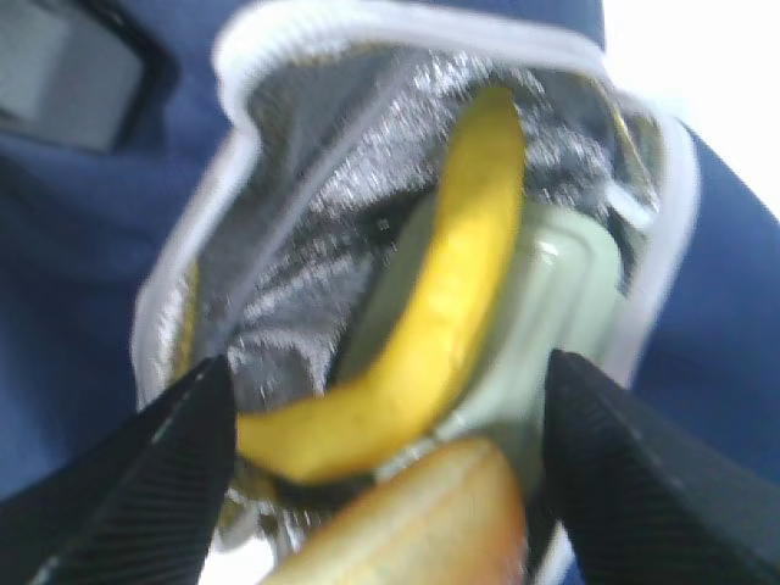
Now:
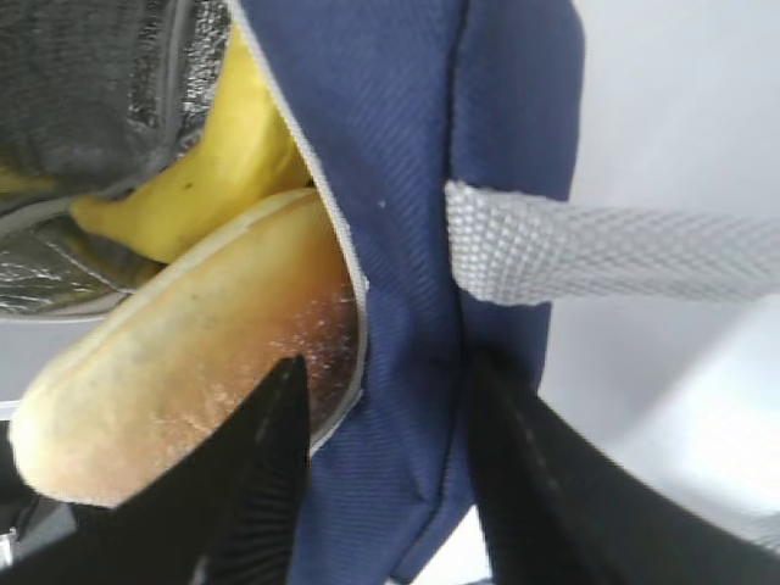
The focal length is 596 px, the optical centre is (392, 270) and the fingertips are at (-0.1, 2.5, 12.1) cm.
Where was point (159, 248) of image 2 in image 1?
[306, 472]
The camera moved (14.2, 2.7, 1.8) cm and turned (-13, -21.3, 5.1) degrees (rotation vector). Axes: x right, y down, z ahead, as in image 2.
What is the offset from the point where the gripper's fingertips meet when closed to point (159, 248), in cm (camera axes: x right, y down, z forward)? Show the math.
Match in image 1: (306, 472)
Lens distortion: small
With the camera's turn undone = (306, 472) rotated by (13, 21.3, -5.1) degrees = (542, 328)
Parallax in x = 542 - 159 = 383 px
Pixels from centre = 542 - 392 = 150 px
Depth = (focal length * move right - pixels from centre * move ahead) / parallax = (596 * 14.2 - 150 * 1.8) / 383 = (8463.2 - 270) / 383 = 8193.2 / 383 = 21.4 cm
Right of the camera = (x - centre x) * depth / focal length = (159 - 392) * 21.4 / 596 = -8.4 cm
Down from the camera = (y - centre y) * depth / focal length = (248 - 270) * 21.4 / 596 = -0.8 cm
From the fingertips = (right, down, depth) - fingertips = (-8.4, -0.8, 21.4) - (-0.1, 2.5, 12.1) = (-8.3, -3.3, 9.3) cm
Would closing now pinch that exact spot? no
